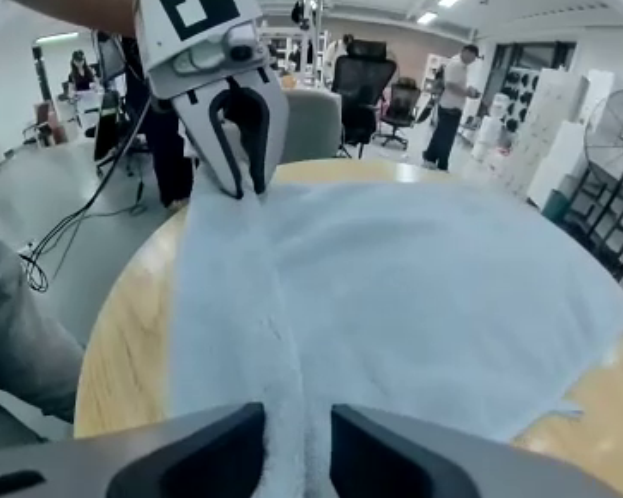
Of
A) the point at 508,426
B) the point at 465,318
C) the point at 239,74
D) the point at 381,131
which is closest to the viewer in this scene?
the point at 508,426

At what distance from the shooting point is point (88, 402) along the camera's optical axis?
0.094 metres

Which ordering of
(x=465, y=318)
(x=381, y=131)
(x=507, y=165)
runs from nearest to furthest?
(x=465, y=318) < (x=507, y=165) < (x=381, y=131)

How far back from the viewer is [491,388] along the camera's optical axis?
11.9cm

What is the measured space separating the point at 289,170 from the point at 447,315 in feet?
0.863

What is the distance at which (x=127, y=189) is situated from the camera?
186.1cm

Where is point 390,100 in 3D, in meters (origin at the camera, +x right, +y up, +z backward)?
(1.352, 2.561, -4.133)

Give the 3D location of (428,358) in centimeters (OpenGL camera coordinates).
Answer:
(6.6, -5.9, -12.9)

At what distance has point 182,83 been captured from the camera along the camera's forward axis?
0.599ft

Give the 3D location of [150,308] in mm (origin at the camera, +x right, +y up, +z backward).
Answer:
(-105, -37, -148)

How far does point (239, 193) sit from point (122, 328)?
14.1cm

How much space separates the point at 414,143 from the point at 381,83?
3008mm

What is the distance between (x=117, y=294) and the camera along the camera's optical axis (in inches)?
5.98

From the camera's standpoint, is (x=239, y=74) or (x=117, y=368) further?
(x=239, y=74)

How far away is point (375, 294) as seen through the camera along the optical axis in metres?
0.155

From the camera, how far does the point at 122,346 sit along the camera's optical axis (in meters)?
0.125

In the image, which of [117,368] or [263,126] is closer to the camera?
[117,368]

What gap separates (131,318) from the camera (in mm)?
140

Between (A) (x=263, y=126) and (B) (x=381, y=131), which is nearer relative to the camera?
(A) (x=263, y=126)

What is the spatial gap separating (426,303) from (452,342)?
29 millimetres

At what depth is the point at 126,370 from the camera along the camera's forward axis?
4.49 inches

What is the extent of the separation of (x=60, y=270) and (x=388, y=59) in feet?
8.634
